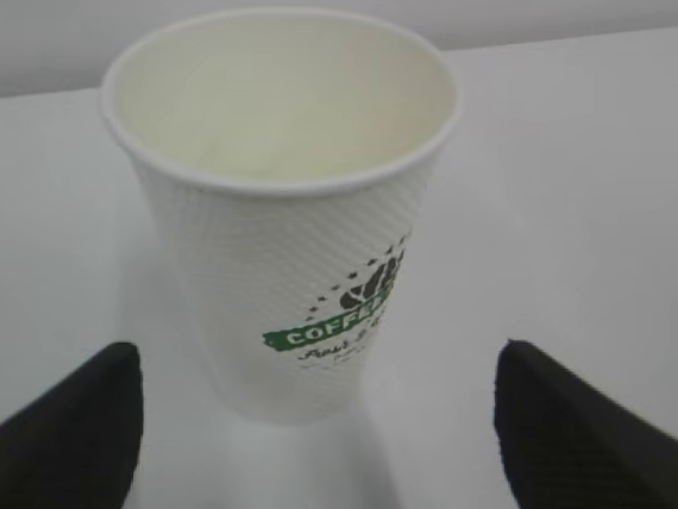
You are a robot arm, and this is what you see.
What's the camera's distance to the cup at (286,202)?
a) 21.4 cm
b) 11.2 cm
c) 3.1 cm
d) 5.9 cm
b) 11.2 cm
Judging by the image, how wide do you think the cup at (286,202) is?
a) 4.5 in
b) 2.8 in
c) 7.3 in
b) 2.8 in
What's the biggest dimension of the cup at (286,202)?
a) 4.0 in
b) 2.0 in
a) 4.0 in
